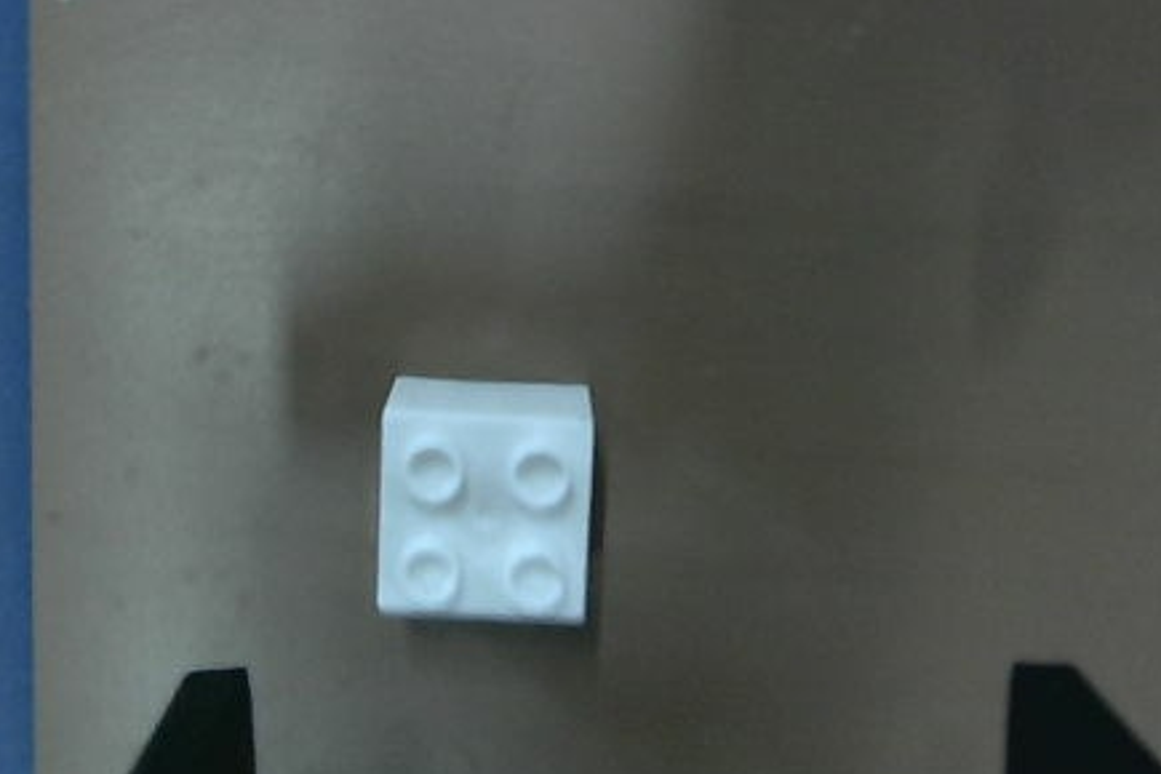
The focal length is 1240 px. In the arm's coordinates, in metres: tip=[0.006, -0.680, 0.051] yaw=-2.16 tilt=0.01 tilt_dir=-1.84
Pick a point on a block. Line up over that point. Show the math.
Block: pixel (484, 460)
Spot straight below the gripper: (612, 545)
Error right in the picture ≈ -0.020 m
Error up in the picture ≈ 0.021 m
Picture right, in the arm's axes = (cos(yaw), sin(yaw)) = (cos(-2.16), sin(-2.16)) = (-0.556, -0.831)
Picture up, in the arm's axes = (-sin(yaw), cos(yaw)) = (0.831, -0.556)
Move = error right × picture right + error up × picture up = -0.020 × (-0.556, -0.831) + 0.021 × (0.831, -0.556) = (0.029, 0.005) m
Target = tip + move = (0.006, -0.680) + (0.029, 0.005) = (0.035, -0.675) m
Length of the move = √(0.029² + 0.005²) = 0.029 m
Lined up to begin with (within 0.02 m)? 0.029 ≥ 0.02, so no
